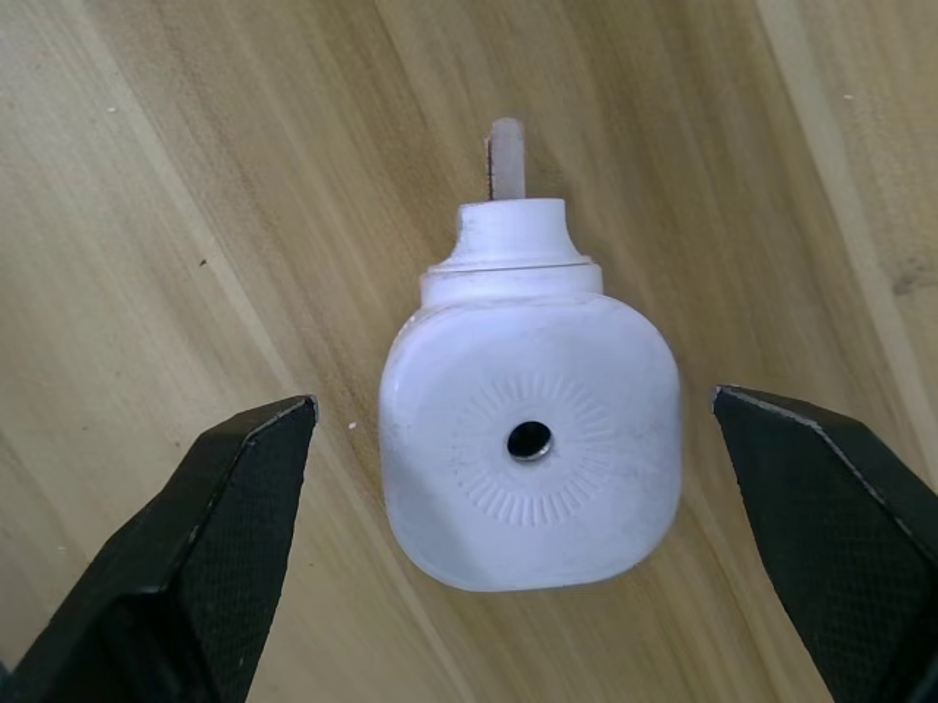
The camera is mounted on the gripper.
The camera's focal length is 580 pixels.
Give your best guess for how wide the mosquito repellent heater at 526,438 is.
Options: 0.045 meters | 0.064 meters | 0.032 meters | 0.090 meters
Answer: 0.045 meters
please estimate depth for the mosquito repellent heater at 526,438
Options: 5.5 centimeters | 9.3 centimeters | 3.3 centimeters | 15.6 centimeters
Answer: 9.3 centimeters
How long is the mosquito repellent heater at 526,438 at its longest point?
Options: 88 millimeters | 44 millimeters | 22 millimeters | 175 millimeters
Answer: 88 millimeters
